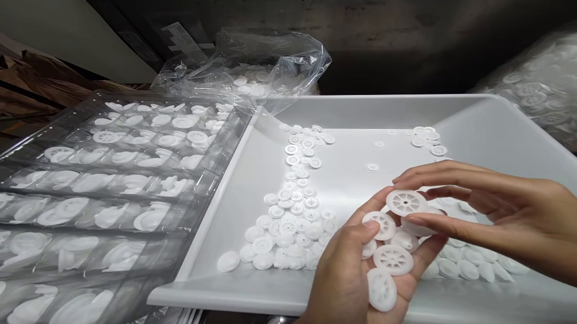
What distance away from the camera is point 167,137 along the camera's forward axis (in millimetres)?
282

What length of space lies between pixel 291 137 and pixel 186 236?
11.30 inches

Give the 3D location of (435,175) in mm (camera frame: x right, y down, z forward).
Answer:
(106, 13, 106)

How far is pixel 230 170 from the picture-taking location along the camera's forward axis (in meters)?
0.268

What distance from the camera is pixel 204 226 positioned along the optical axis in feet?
0.711

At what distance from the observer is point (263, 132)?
34.6 centimetres

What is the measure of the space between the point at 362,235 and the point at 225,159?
0.239m

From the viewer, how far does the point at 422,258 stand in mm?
115

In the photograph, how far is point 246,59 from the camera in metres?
0.340

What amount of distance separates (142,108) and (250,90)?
20.4cm

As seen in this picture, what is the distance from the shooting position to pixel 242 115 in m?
0.339

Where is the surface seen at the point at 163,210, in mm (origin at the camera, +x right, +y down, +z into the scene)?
(-144, 74, 214)

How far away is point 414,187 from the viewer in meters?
0.117

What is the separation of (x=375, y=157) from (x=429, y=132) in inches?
6.42

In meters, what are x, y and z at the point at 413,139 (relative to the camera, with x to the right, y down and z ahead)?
(0.280, -0.068, 0.336)

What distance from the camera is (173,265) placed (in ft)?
0.632
